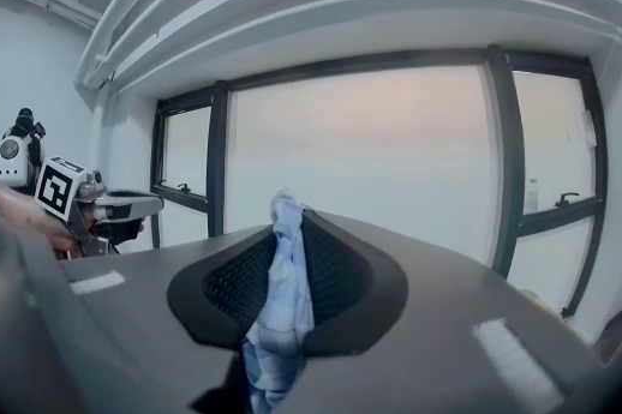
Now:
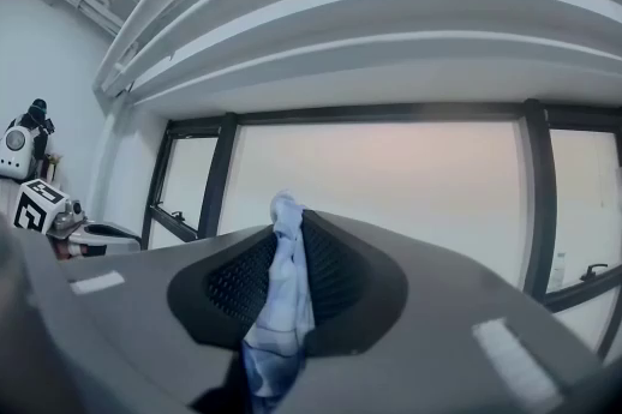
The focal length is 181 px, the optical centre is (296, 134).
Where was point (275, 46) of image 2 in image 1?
[257, 12]
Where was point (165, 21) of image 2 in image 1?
[147, 0]
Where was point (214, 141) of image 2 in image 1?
[208, 110]
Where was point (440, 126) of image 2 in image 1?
[411, 72]
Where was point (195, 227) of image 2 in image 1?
[202, 193]
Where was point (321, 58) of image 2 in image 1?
[301, 18]
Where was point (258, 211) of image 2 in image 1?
[259, 171]
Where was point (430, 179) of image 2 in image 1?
[406, 117]
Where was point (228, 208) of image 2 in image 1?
[231, 172]
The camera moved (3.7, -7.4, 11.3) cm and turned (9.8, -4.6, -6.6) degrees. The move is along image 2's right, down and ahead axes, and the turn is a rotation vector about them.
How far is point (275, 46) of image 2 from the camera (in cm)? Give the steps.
Same point in image 1: (257, 12)
Lens distortion: too large to triangulate
Estimated depth ≈ 82.3 cm
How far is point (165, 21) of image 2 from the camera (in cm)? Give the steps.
Same point in image 1: (147, 0)
Lens distortion: too large to triangulate
Estimated depth ≈ 75.4 cm
